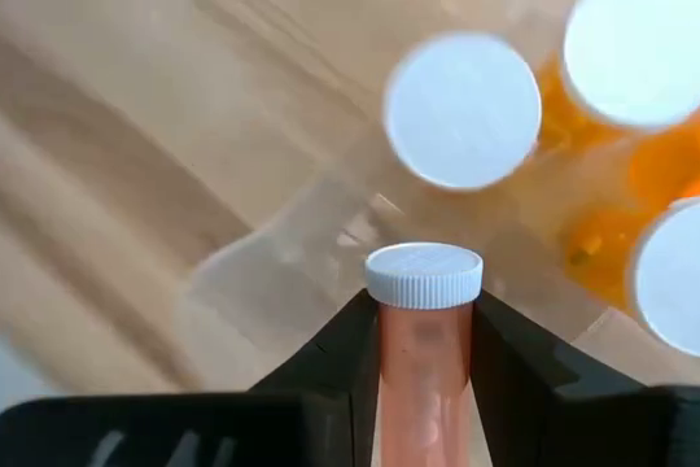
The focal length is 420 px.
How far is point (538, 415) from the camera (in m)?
0.062
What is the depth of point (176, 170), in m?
0.198
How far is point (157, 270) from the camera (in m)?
0.201
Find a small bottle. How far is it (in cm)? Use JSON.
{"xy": [423, 274], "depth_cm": 8.9}
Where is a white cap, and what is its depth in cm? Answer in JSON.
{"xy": [463, 110], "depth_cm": 11.6}
